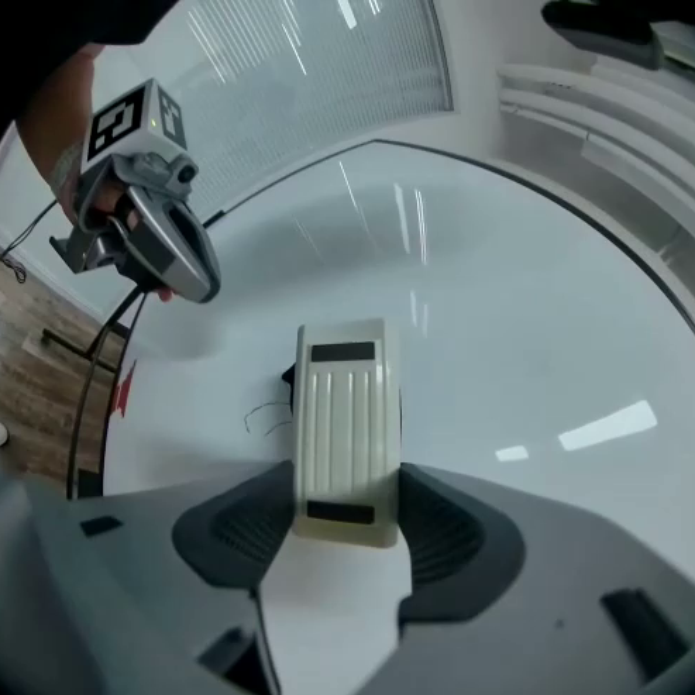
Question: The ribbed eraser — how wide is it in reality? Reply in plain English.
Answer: Width-wise, the ribbed eraser comes in at 4.7 cm.

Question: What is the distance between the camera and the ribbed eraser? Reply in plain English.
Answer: The camera is separated from the ribbed eraser by 9.0 cm.

